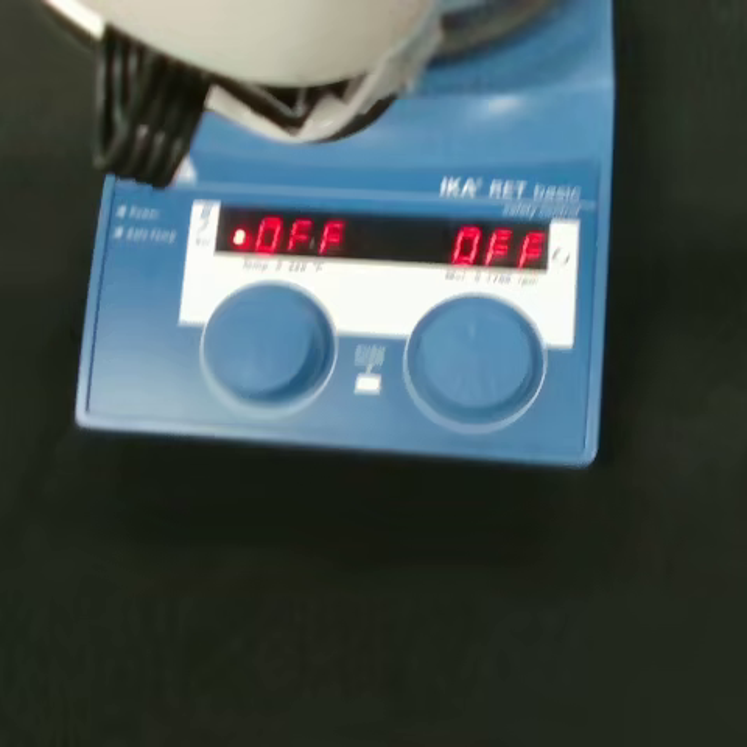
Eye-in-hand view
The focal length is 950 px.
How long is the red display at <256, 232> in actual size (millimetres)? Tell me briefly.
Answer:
Measured along its longest side, the red display at <256, 232> is about 101 mm.
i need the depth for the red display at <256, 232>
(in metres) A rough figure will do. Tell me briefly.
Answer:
The red display at <256, 232> is at a depth of 0.30 m.
